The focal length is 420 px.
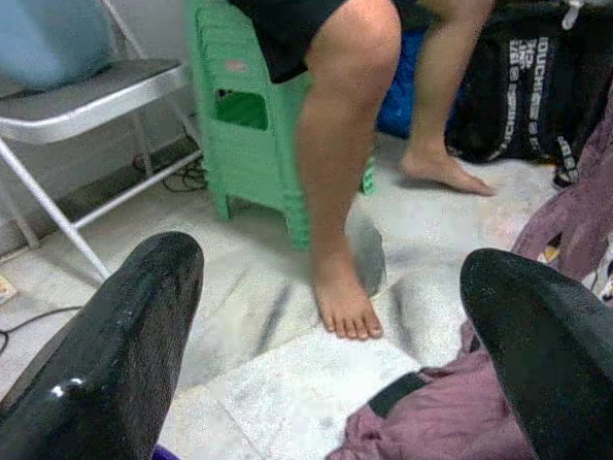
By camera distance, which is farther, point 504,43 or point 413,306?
point 504,43

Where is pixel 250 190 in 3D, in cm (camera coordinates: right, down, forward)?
(-13.3, -9.4, 97.9)

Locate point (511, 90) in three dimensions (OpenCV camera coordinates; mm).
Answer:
(529, -361, 1058)

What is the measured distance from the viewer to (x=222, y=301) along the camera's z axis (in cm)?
88.8

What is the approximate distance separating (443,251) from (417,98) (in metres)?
0.352

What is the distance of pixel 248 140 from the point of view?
2.939 feet

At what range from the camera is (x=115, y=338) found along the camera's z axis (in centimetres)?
6.1

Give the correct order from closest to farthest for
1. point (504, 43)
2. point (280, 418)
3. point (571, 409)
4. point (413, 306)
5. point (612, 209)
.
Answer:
point (571, 409), point (612, 209), point (280, 418), point (413, 306), point (504, 43)

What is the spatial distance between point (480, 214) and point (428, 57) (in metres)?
0.388

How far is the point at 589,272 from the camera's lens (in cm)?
45.8

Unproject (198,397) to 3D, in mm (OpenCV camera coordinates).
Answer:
(-189, 292, 715)

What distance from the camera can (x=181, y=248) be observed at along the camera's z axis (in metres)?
0.089

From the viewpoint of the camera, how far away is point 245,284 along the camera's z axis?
922 mm

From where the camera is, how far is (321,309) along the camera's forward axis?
806mm

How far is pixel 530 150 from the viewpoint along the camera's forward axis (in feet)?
3.644

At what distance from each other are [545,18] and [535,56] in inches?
3.30

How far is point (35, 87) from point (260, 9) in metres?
0.605

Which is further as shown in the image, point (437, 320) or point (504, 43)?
point (504, 43)

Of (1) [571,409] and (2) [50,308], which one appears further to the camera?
(2) [50,308]

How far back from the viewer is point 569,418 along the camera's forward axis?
0.065m

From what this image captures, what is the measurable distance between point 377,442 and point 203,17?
32.27 inches

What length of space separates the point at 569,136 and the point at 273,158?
2.613ft

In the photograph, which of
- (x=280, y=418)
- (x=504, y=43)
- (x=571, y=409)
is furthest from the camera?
(x=504, y=43)
